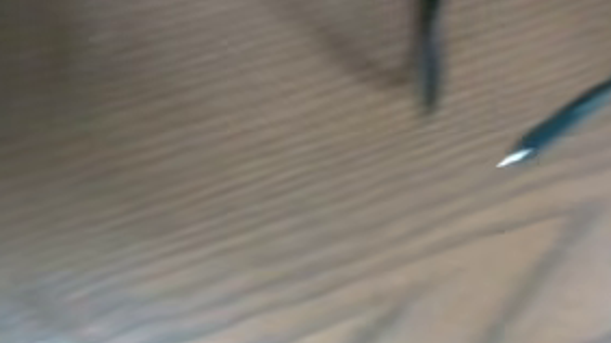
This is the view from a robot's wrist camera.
Prompt: depth of the surface at x=482, y=289
I need it in inches.
Response: Roughly 11.5 inches.

Prompt: Between the surface at x=339, y=307 and the surface at x=583, y=209, what's closest to the camera?
Response: Looks like the surface at x=339, y=307.

Prompt: For this image, determine the depth of the surface at x=278, y=18. I need it in inches.
Response: Roughly 10.8 inches from the viewpoint.

Prompt: Is the surface at x=219, y=196 in front of the surface at x=464, y=27, as seen from the camera? True or false?
Response: True.

Prompt: In the actual world, the surface at x=464, y=27 is how far from the surface at x=583, y=209, in inches?
Response: Straight line: 4.0 inches.

Prompt: Estimate depth: the surface at x=274, y=85. I need it in inches.
Response: It's roughly 10.6 inches from the lens.

Prompt: Distance from the surface at x=219, y=196 to the surface at x=274, y=85, in inches?
Response: About 1.8 inches.

